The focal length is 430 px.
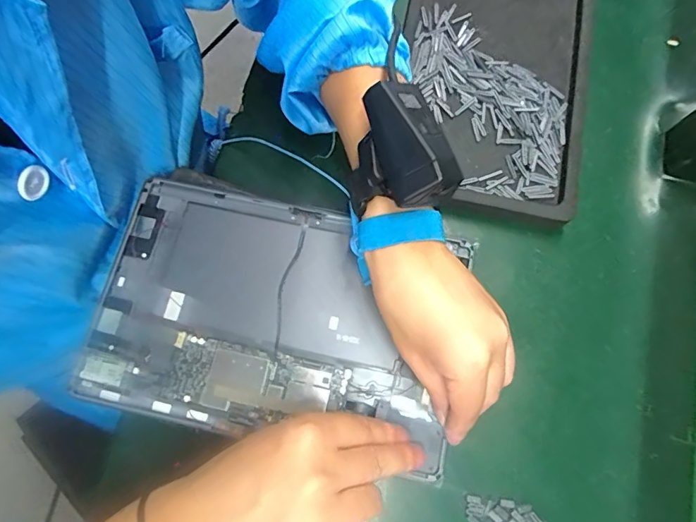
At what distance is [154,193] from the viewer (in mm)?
330

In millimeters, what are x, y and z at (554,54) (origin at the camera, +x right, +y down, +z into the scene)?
(178, -178, 371)

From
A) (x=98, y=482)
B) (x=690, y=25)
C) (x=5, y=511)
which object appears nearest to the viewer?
(x=690, y=25)

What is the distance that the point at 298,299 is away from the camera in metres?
0.31

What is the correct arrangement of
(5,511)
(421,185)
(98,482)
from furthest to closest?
(98,482) > (5,511) > (421,185)

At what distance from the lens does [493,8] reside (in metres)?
0.38

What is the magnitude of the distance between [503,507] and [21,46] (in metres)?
0.37

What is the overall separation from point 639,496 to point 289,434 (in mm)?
246

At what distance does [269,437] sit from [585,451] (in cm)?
22.1

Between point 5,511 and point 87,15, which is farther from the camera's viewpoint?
point 5,511

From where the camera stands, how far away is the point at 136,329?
30.5 centimetres

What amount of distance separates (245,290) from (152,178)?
11.5 centimetres

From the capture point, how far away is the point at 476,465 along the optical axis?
0.29m

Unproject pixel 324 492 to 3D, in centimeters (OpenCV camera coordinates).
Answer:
(-1.1, 11.0, 20.5)

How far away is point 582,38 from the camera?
365 mm

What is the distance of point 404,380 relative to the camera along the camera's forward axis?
11.61 inches

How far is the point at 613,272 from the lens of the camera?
329 millimetres

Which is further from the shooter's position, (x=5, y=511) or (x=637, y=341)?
(x=5, y=511)

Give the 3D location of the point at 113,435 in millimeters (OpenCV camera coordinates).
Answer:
(-359, 266, 658)

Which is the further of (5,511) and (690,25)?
(5,511)

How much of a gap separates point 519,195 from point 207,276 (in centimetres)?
24.4

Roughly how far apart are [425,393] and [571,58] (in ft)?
1.01

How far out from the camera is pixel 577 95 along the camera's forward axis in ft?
1.15
